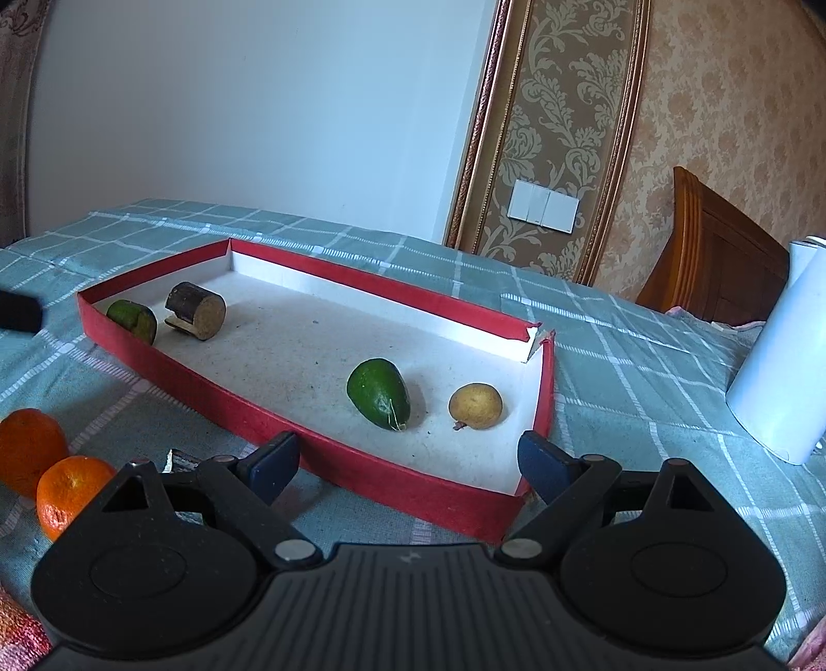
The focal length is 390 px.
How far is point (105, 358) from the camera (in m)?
0.200
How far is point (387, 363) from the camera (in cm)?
21.4
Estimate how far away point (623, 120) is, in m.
0.708
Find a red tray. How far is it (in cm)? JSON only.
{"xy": [330, 462], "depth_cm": 15.7}
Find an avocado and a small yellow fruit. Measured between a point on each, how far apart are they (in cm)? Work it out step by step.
Avocado: at (377, 393), depth ≈ 20.2 cm
Small yellow fruit: at (476, 405), depth ≈ 21.0 cm
Offset in the image plane ≈ 5.4 cm
Depth offset = 21.0 - 20.2 = 0.8 cm
Straight-line distance = sqrt(offset in the image plane^2 + depth offset^2) = sqrt(5.4^2 + 0.8^2) = 5.5 cm
